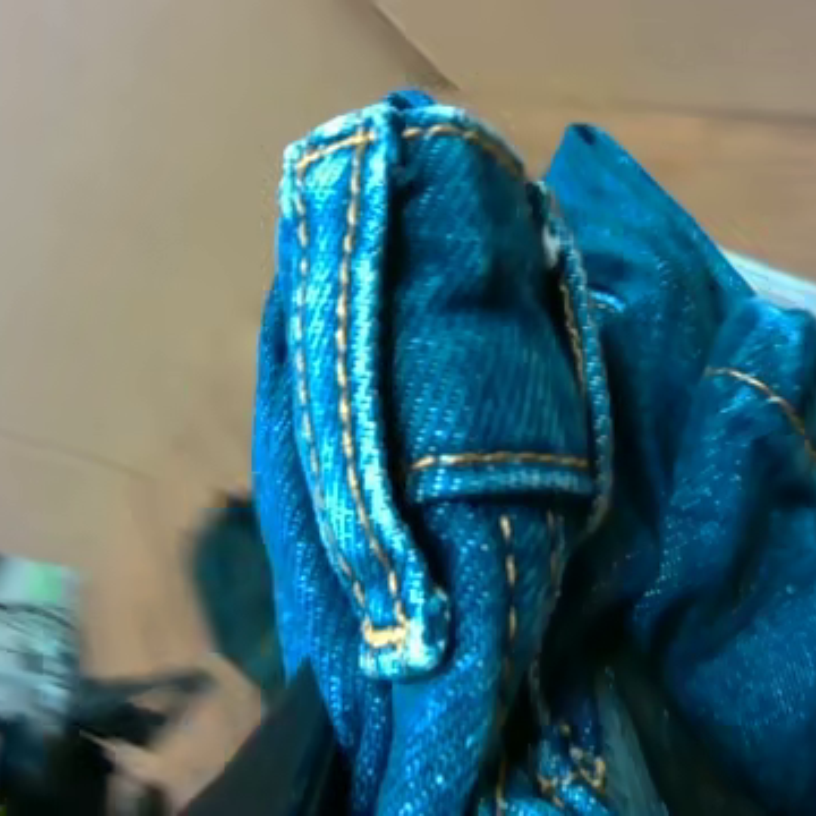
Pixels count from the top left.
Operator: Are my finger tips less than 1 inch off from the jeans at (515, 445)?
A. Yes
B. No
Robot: B. No
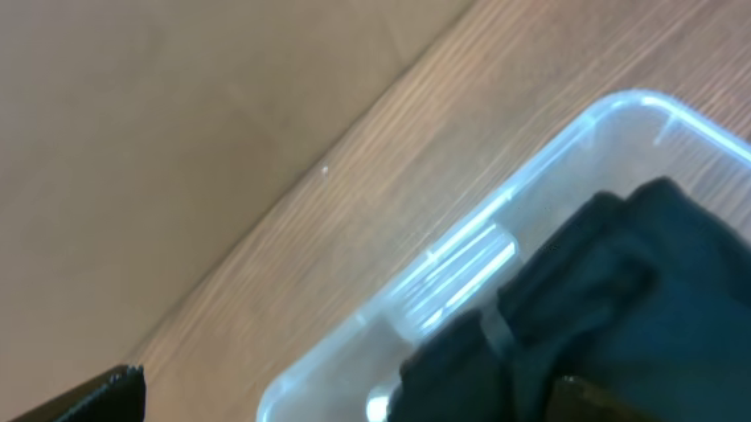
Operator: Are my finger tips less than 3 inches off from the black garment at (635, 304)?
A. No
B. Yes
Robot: A. No
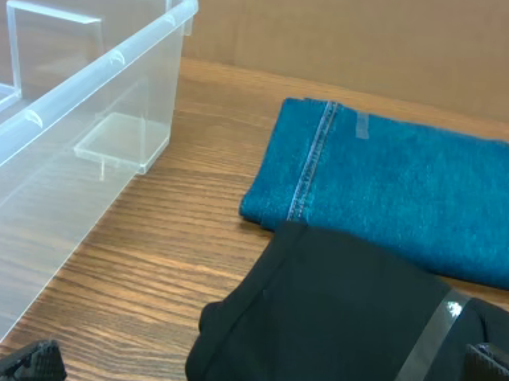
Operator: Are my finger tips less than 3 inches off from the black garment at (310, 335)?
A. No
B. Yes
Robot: A. No
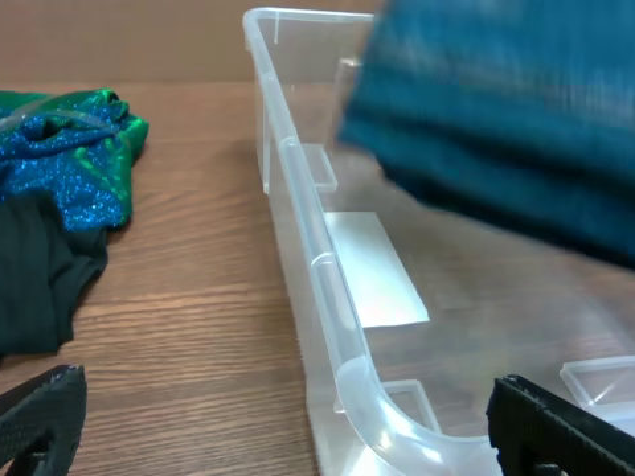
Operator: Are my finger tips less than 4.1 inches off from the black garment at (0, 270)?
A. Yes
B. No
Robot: B. No
